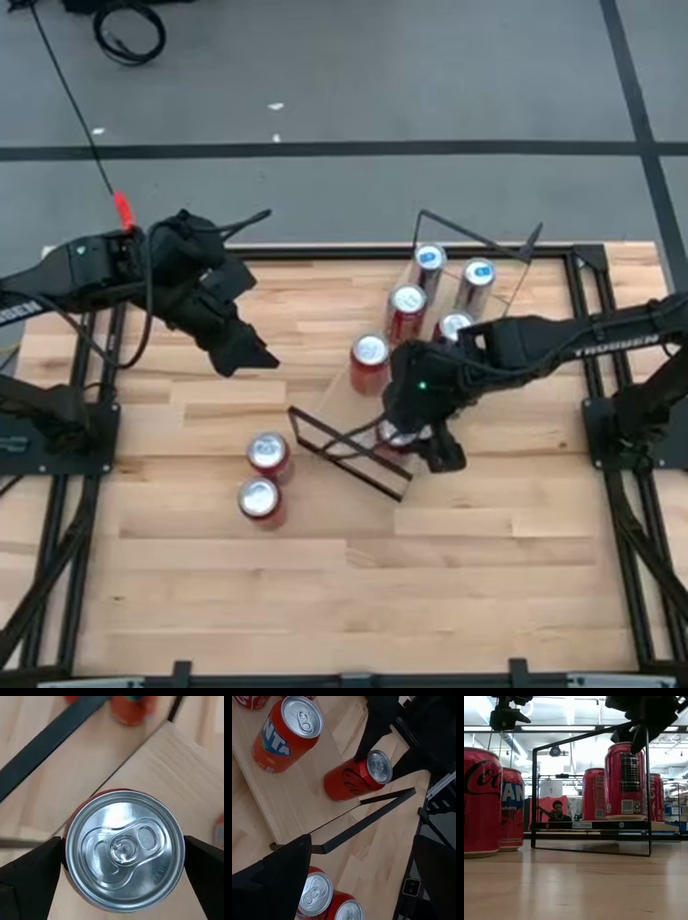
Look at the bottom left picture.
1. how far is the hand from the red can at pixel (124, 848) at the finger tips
~0.8 inches
